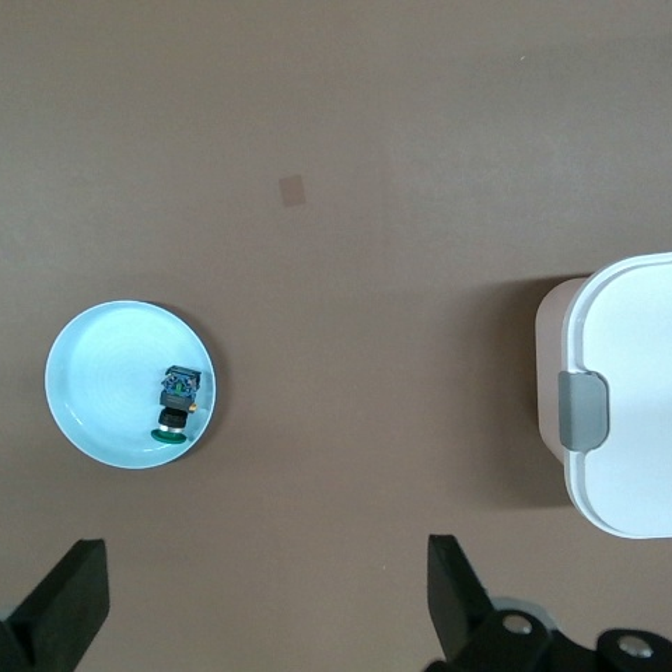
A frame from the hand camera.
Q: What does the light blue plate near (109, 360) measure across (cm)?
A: Close to 18 centimeters.
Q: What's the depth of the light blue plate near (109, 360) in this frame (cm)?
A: About 59 centimeters.
